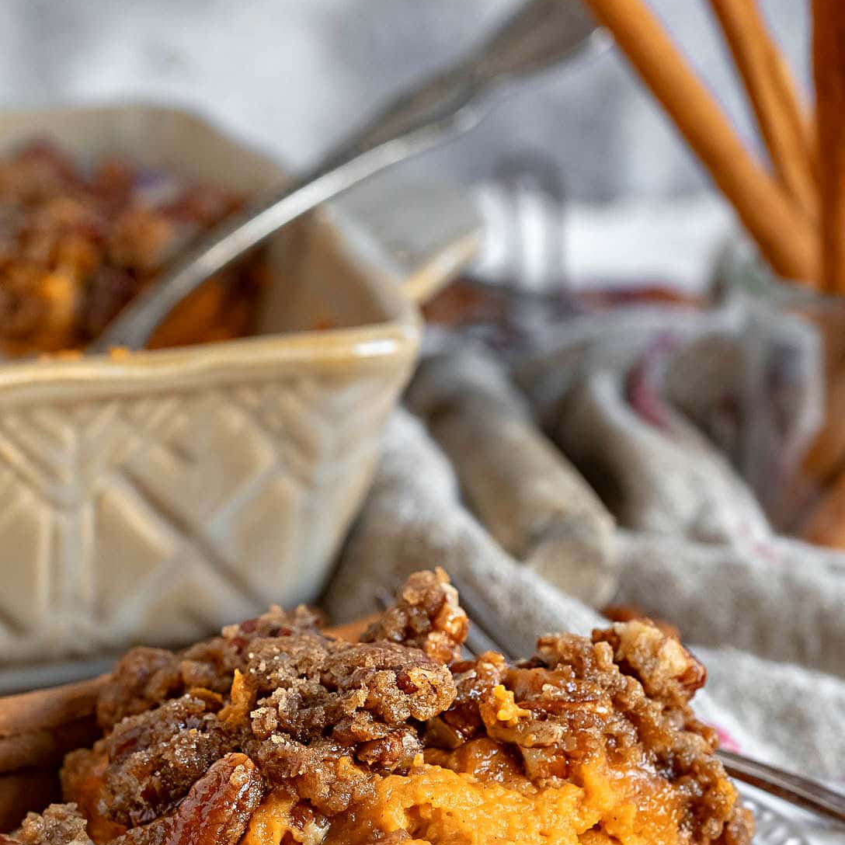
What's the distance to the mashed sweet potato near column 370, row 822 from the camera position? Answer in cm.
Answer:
39.8 cm
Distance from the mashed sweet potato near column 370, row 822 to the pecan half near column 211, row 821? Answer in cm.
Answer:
2.7 cm
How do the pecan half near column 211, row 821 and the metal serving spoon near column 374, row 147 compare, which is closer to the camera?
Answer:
The pecan half
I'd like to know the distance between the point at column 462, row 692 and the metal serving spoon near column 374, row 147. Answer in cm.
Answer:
24.4 cm
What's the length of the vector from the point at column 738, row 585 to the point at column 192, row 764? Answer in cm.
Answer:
21.0 cm
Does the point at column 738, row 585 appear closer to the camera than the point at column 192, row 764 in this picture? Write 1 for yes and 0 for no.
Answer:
0
